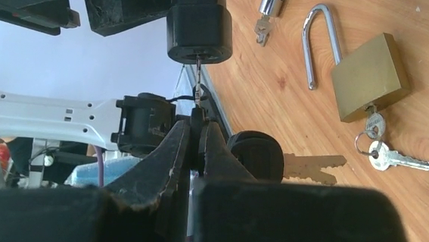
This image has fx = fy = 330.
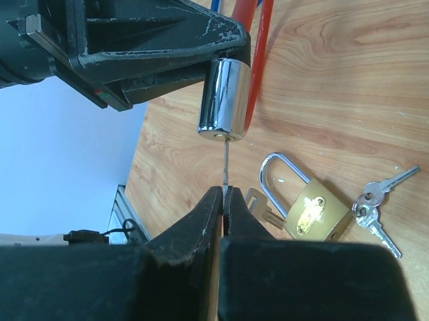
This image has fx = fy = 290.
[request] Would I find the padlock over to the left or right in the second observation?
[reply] right
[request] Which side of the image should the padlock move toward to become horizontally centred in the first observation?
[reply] left
